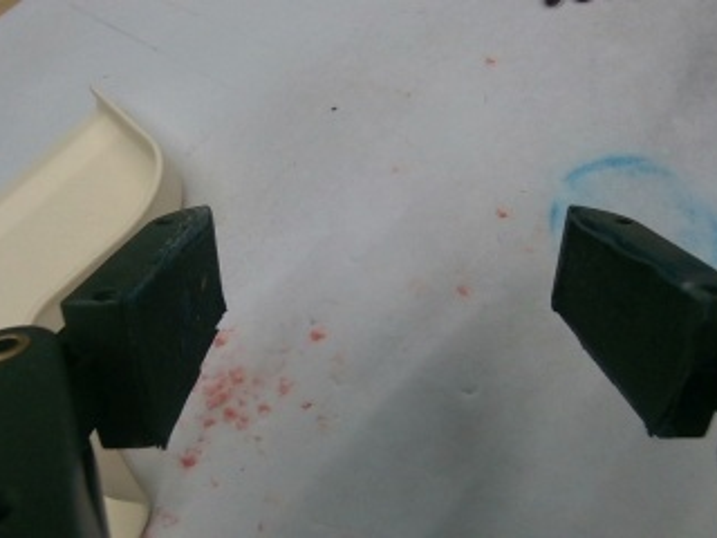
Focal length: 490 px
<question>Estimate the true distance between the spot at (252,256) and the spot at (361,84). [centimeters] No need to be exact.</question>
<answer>About 9 cm apart.</answer>
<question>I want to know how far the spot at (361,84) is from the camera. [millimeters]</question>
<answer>The depth is 199 mm.</answer>
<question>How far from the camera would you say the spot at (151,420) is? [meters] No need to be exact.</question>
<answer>0.08 m or so.</answer>
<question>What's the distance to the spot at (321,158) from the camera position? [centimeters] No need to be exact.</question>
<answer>Roughly 18 cm.</answer>
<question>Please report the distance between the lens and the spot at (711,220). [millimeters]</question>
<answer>About 135 mm from the camera.</answer>
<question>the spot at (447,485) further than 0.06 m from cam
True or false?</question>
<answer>True</answer>
